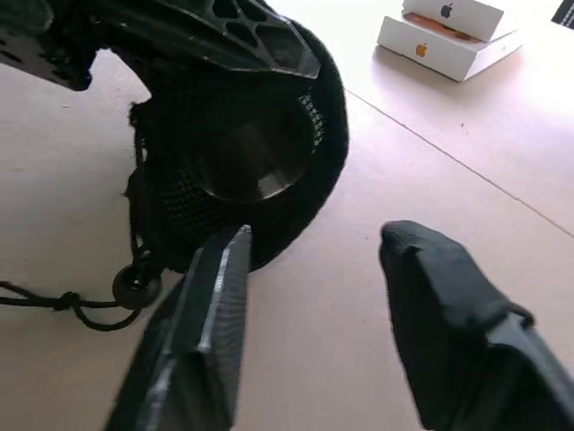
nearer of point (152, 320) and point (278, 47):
point (152, 320)
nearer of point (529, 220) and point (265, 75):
point (265, 75)
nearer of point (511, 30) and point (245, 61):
point (245, 61)
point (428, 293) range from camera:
6.5 centimeters
